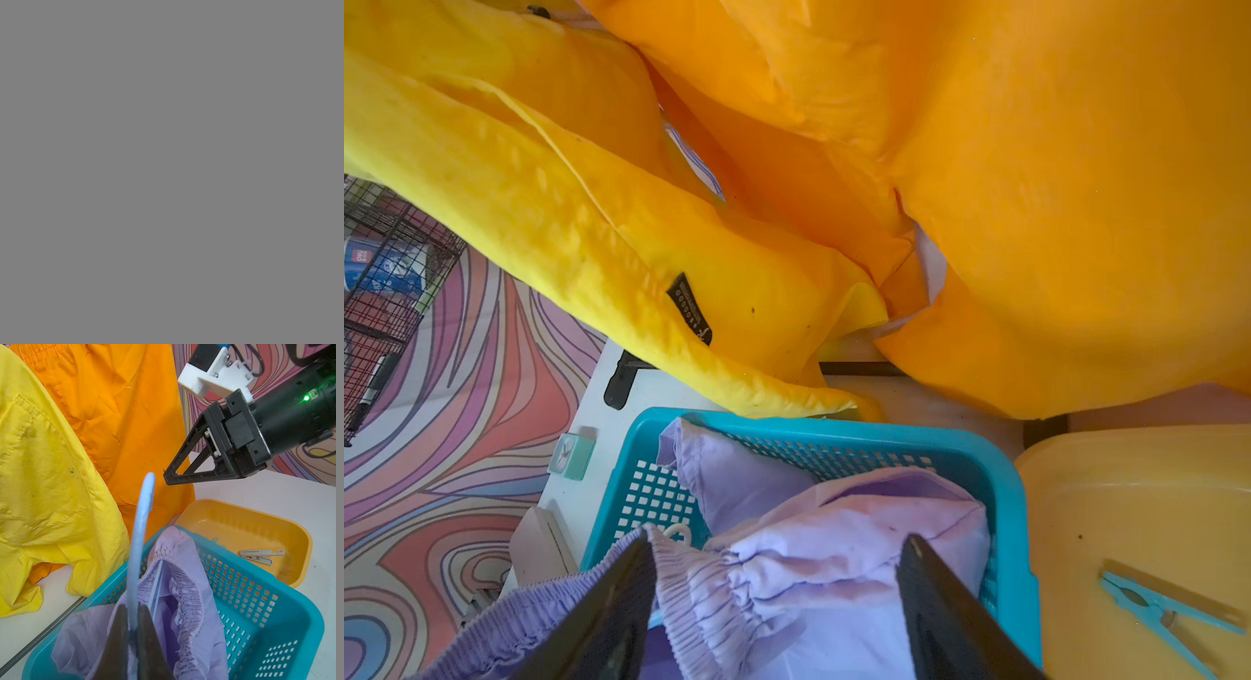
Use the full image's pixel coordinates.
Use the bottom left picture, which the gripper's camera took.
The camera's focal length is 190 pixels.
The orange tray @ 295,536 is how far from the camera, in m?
The orange tray @ 295,536 sits about 0.440 m away.

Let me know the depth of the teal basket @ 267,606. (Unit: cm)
I'd say 33.0 cm.

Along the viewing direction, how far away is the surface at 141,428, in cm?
The camera is 35.8 cm from the surface at 141,428.

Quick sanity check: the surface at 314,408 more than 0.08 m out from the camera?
Yes

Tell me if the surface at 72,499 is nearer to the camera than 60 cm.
Yes

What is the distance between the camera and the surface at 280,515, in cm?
That's 54.4 cm.

